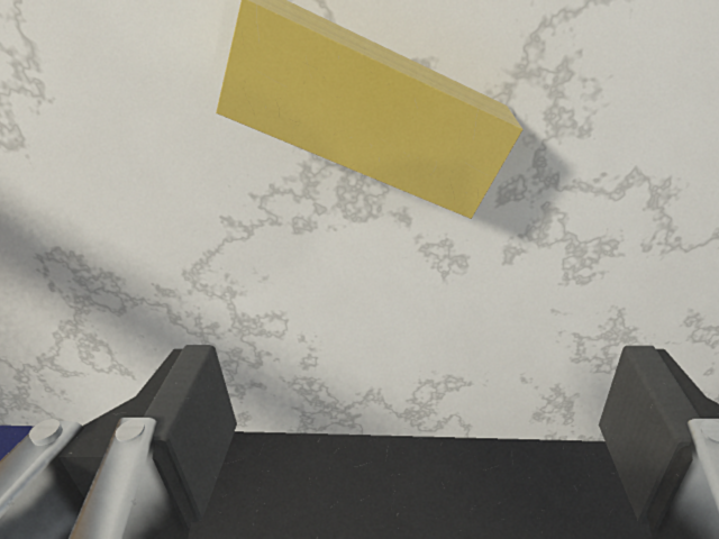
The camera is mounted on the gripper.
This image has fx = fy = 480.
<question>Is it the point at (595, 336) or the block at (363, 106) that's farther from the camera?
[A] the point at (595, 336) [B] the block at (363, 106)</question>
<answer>A</answer>
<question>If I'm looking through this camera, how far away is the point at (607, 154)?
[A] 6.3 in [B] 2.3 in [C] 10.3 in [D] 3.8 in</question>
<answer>C</answer>
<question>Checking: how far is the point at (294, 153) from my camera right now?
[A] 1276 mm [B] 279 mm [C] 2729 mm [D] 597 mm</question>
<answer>B</answer>
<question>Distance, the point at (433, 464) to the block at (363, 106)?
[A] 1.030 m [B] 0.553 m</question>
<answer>B</answer>
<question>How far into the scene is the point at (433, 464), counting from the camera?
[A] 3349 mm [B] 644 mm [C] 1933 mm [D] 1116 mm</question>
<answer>B</answer>
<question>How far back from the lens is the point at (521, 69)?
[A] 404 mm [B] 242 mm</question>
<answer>B</answer>
